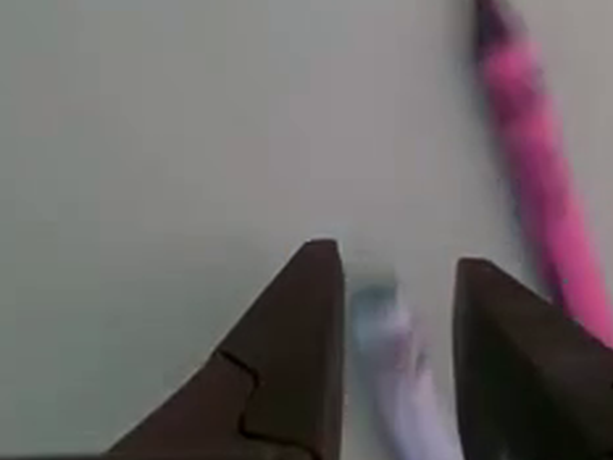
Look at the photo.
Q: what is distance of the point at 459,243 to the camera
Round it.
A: about 5 in
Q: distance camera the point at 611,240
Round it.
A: about 6 in
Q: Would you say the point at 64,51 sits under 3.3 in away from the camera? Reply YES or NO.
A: NO
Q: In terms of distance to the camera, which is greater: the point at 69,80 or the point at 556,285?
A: the point at 556,285
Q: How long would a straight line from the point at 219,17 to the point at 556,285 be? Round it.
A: about 3 in
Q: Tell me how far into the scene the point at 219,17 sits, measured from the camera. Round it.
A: about 5 in
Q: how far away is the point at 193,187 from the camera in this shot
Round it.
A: about 5 in
